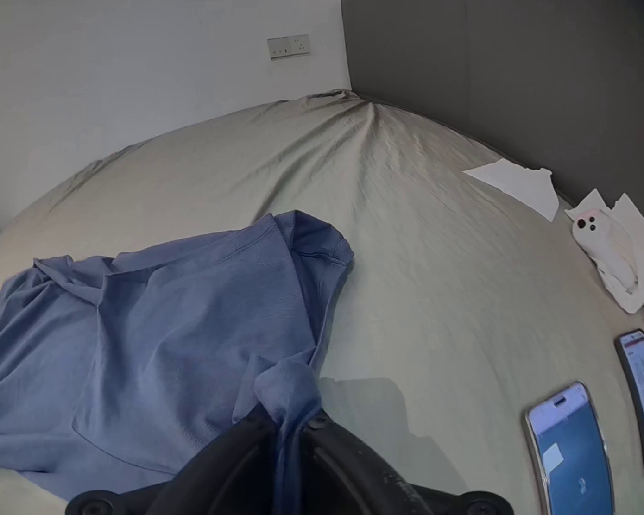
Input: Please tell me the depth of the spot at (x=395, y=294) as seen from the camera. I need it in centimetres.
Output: 21.9 centimetres
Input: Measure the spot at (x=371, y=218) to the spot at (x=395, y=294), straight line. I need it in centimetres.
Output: 11.3 centimetres
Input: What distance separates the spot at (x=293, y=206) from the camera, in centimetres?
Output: 33.5 centimetres
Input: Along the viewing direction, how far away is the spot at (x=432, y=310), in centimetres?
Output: 20.3 centimetres
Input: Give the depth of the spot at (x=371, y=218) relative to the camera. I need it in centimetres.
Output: 30.2 centimetres
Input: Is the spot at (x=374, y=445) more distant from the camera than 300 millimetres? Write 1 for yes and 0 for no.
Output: 0
